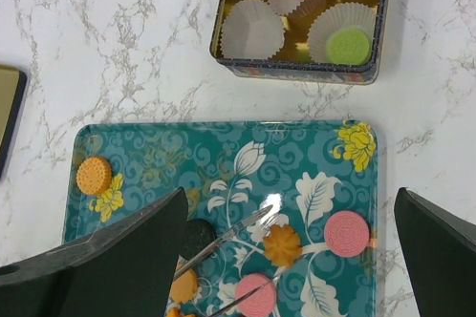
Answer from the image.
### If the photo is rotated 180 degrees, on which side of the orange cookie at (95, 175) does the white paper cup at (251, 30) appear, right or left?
Left.

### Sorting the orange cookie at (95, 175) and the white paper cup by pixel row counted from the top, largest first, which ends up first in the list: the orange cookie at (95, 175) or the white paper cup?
The orange cookie.

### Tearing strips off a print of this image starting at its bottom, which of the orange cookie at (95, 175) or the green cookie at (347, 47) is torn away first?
The orange cookie.

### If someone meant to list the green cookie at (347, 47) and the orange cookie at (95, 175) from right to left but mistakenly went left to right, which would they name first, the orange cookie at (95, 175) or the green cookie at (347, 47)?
The orange cookie.

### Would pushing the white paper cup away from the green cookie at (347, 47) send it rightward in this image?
No.

